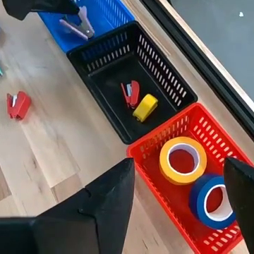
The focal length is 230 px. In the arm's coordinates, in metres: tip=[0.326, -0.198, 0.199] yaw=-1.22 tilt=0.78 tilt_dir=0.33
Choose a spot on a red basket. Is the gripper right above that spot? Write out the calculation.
Red basket: pixel (163, 134)
Where the gripper would land: (166, 201)
Error right in the image ≈ -0.002 m
Error up in the image ≈ 0.085 m
Image right, in the arm's axes = (cos(yaw), sin(yaw)) = (cos(-1.22), sin(-1.22)) = (0.344, -0.939)
Image up, in the arm's axes = (-sin(yaw), cos(yaw)) = (0.939, 0.344)
Move = error right * image right + error up * image up = -0.002 * (0.344, -0.939) + 0.085 * (0.939, 0.344) = (0.079, 0.031) m
Goal = tip + move = (0.326, -0.198) + (0.079, 0.031) = (0.405, -0.167) m
Length of the move = sqrt(0.079^2 + 0.031^2) = 0.085 m
Lined up (within 0.02 m)? 0.085 >= 0.02, so no
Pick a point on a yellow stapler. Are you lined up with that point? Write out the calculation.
Yellow stapler: pixel (144, 106)
Where the gripper would land: (166, 201)
Error right in the image ≈ -0.028 m
Error up in the image ≈ 0.132 m
Image right, in the arm's axes = (cos(yaw), sin(yaw)) = (cos(-1.22), sin(-1.22)) = (0.344, -0.939)
Image up, in the arm's axes = (-sin(yaw), cos(yaw)) = (0.939, 0.344)
Move = error right * image right + error up * image up = -0.028 * (0.344, -0.939) + 0.132 * (0.939, 0.344) = (0.114, 0.072) m
Goal = tip + move = (0.326, -0.198) + (0.114, 0.072) = (0.440, -0.126) m
Length of the move = sqrt(0.114^2 + 0.072^2) = 0.135 m
Lined up (within 0.02 m)? 0.135 >= 0.02, so no
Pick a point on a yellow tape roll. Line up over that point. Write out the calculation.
Yellow tape roll: pixel (182, 159)
Where the gripper would land: (166, 201)
Error right in the image ≈ 0.025 m
Error up in the image ≈ 0.063 m
Image right, in the arm's axes = (cos(yaw), sin(yaw)) = (cos(-1.22), sin(-1.22)) = (0.344, -0.939)
Image up, in the arm's axes = (-sin(yaw), cos(yaw)) = (0.939, 0.344)
Move = error right * image right + error up * image up = 0.025 * (0.344, -0.939) + 0.063 * (0.939, 0.344) = (0.068, -0.002) m
Goal = tip + move = (0.326, -0.198) + (0.068, -0.002) = (0.394, -0.200) m
Length of the move = sqrt(0.068^2 + (-0.002)^2) = 0.068 m
Lined up already (within 0.02 m)? 0.068 >= 0.02, so no
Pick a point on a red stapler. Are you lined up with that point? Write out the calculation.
Red stapler: pixel (130, 92)
Where the gripper would land: (166, 201)
Error right in the image ≈ -0.050 m
Error up in the image ≈ 0.159 m
Image right, in the arm's axes = (cos(yaw), sin(yaw)) = (cos(-1.22), sin(-1.22)) = (0.344, -0.939)
Image up, in the arm's axes = (-sin(yaw), cos(yaw)) = (0.939, 0.344)
Move = error right * image right + error up * image up = -0.050 * (0.344, -0.939) + 0.159 * (0.939, 0.344) = (0.132, 0.102) m
Goal = tip + move = (0.326, -0.198) + (0.132, 0.102) = (0.458, -0.096) m
Length of the move = sqrt(0.132^2 + 0.102^2) = 0.167 m
Lined up (within 0.02 m)? 0.167 >= 0.02, so no
